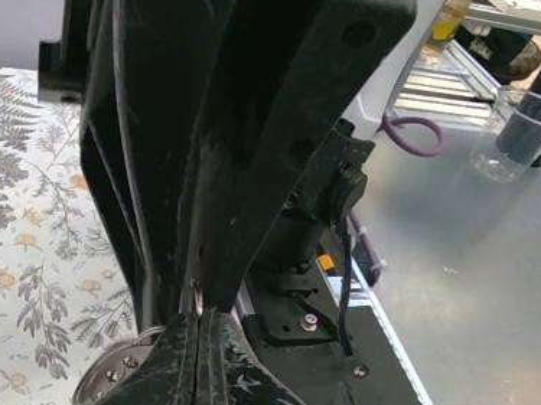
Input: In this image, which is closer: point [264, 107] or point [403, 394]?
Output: Point [264, 107]
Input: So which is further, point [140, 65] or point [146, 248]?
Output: Point [146, 248]
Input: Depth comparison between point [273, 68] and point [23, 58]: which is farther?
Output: Point [23, 58]
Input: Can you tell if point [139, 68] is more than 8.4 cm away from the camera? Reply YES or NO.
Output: YES
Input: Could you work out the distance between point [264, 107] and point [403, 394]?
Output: Around 38.4 cm
